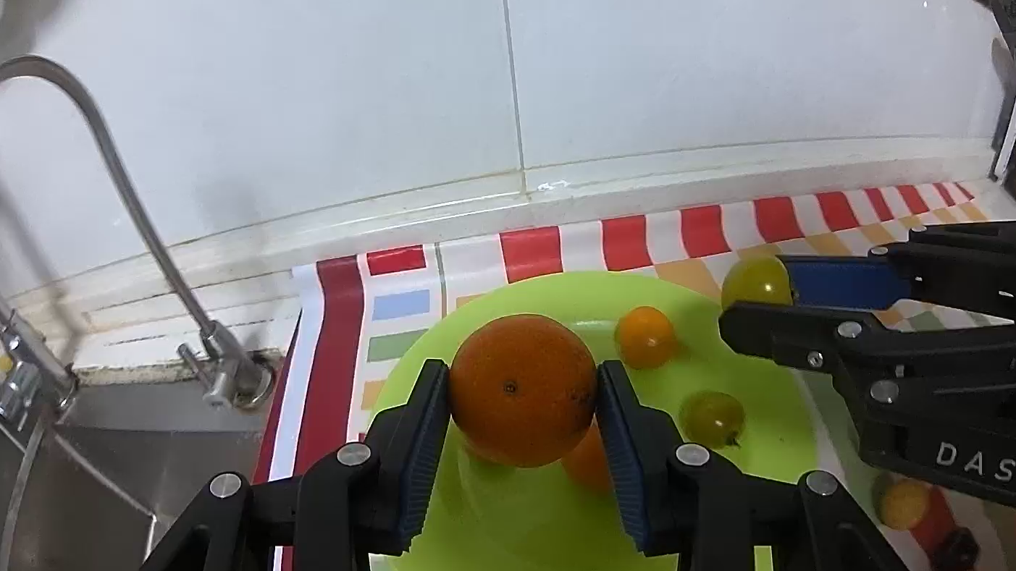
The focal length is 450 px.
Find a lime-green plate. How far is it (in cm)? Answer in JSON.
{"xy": [525, 562], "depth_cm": 15.6}
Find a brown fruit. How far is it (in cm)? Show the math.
Position in the image: (521, 373)
Edges: (450, 390), (594, 390)
Apparent size = 594 − 450 = 144 px
Physical size ≈ 3.6 cm
Distance = focal length × physical size ÷ apparent size = 450 × 3.6 ÷ 144 = 11.2 cm
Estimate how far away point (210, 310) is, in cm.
30.3
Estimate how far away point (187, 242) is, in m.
0.286
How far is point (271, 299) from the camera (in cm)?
30.9
